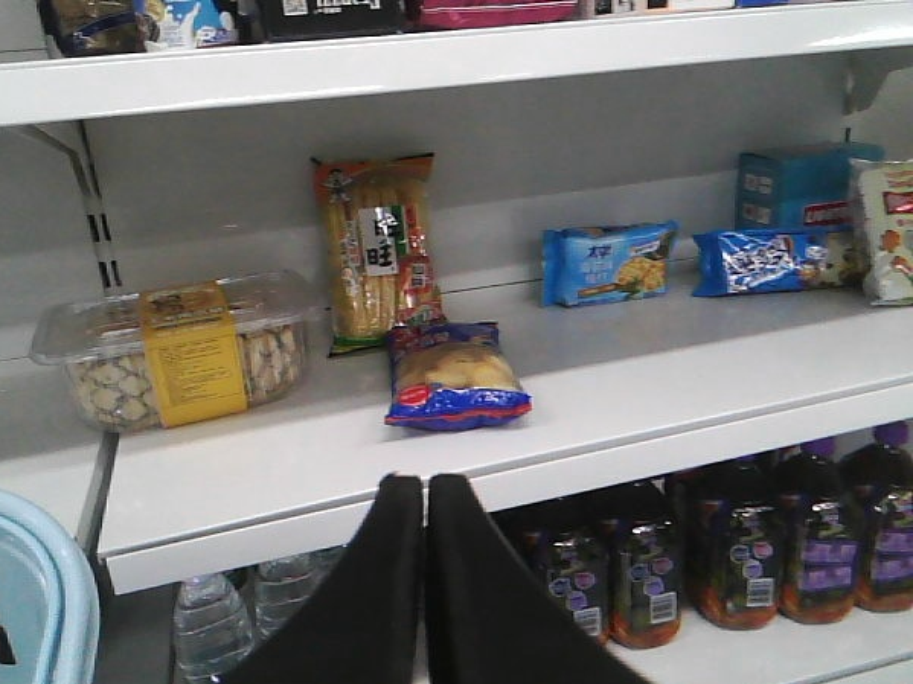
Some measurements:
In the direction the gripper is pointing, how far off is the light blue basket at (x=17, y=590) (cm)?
12.2
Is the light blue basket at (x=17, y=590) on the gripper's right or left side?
left
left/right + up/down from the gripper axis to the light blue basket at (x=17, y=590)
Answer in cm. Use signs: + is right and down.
(-14.3, 10.8)
